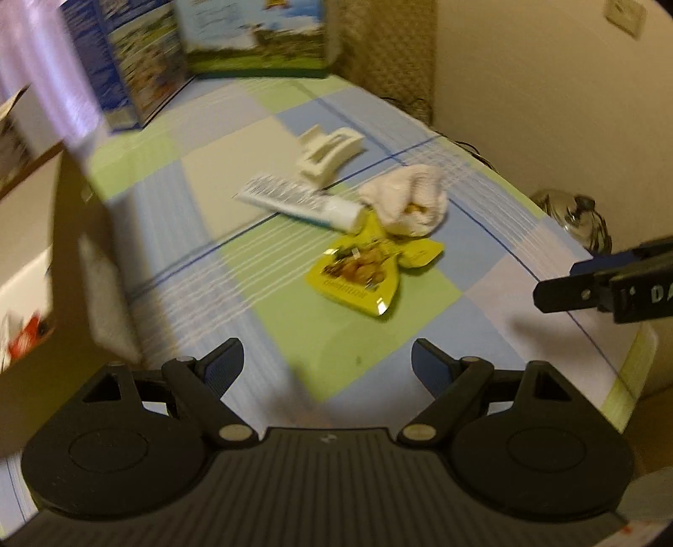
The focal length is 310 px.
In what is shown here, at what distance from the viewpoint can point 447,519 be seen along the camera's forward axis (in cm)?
3.3

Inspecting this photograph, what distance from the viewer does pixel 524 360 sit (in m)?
0.196

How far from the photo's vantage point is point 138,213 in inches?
11.62

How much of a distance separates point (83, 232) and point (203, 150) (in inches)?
7.55

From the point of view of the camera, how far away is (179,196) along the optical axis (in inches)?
11.96

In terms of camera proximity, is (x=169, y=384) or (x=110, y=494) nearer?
(x=110, y=494)

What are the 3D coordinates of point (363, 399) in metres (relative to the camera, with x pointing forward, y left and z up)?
(0.193, -0.023, -0.087)

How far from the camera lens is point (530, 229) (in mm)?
262

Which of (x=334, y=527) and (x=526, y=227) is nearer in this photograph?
(x=334, y=527)

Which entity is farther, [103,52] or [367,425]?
[103,52]

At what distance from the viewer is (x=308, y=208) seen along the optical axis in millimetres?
265

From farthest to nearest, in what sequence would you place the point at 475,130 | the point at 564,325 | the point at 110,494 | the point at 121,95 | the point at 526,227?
the point at 475,130
the point at 121,95
the point at 526,227
the point at 564,325
the point at 110,494

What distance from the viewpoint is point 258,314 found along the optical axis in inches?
9.06

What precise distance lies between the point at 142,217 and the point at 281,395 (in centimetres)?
23.6

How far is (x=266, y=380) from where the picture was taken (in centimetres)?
20.3

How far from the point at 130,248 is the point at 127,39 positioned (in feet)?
1.058

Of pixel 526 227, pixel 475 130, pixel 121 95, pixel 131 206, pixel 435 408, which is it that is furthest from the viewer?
pixel 475 130

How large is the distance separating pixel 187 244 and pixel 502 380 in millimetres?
269

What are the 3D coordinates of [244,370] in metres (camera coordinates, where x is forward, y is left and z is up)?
(0.207, 0.059, -0.072)

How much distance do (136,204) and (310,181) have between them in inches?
7.90

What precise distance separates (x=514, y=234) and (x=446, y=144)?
0.143m

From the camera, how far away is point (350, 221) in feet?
0.834

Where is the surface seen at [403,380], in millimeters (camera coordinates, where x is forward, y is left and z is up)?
(198, -51, -76)
